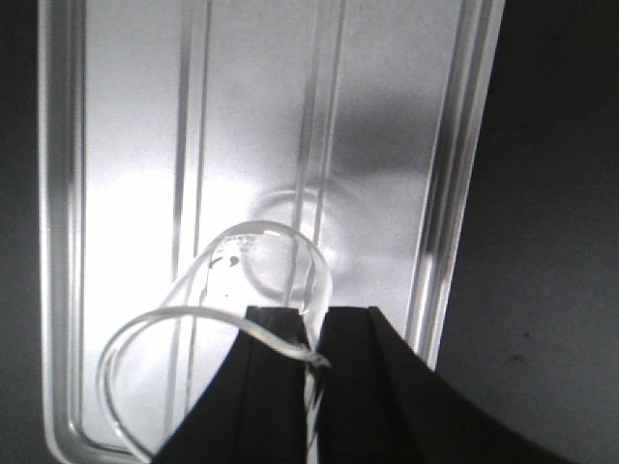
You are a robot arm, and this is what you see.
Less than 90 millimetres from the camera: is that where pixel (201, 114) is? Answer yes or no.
no
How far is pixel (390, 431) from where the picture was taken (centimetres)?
Somewhere near 7.6 centimetres.
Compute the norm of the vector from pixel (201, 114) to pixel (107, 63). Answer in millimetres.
The distance is about 37 millimetres.
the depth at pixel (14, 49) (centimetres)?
I'd estimate 17.7 centimetres.
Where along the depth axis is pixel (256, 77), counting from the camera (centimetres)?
It's 16.9 centimetres away.
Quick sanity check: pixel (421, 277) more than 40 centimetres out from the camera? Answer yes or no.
no
